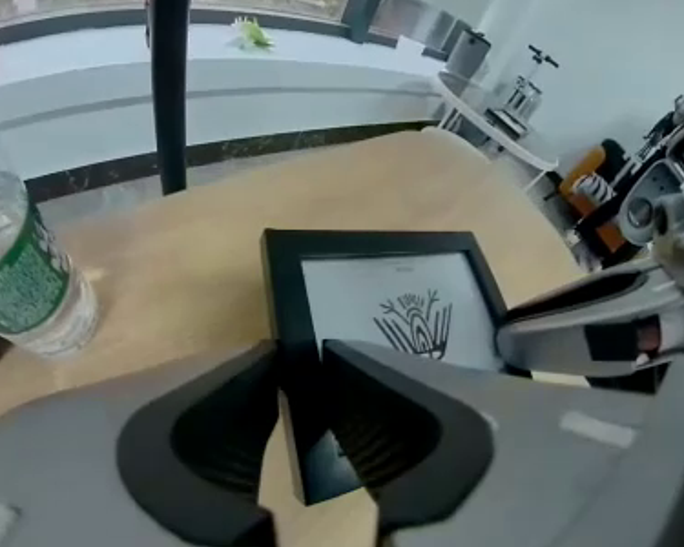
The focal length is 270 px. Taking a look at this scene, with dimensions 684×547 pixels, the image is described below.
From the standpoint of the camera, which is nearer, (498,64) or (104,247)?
(104,247)

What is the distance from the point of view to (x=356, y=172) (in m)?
0.351

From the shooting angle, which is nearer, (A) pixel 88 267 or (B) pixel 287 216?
(A) pixel 88 267

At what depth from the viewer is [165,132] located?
0.332m

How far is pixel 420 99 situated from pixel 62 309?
4.914ft

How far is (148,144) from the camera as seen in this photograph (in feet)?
1.979

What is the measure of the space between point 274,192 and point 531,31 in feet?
6.990

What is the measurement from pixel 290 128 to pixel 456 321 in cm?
94.8

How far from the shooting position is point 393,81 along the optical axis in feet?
3.139

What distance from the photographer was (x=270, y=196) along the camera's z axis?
277 millimetres

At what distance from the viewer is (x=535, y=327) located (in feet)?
0.436

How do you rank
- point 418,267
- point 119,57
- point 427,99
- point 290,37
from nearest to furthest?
point 418,267
point 119,57
point 290,37
point 427,99

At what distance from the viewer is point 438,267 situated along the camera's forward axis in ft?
0.532

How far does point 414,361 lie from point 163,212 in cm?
24.2

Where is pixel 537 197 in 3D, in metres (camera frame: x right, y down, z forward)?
(1.426, -0.478, 1.758)

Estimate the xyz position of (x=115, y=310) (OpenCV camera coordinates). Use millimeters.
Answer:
(-167, 36, 170)

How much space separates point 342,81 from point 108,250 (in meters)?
0.929

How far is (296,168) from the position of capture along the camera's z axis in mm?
311

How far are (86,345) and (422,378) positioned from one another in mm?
214

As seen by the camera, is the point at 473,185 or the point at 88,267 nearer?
the point at 88,267

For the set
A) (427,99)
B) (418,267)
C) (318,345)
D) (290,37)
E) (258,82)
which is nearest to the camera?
(318,345)

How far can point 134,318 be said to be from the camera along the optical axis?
17.5 centimetres

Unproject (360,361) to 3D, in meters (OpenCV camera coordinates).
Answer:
(0.006, 0.030, 0.095)
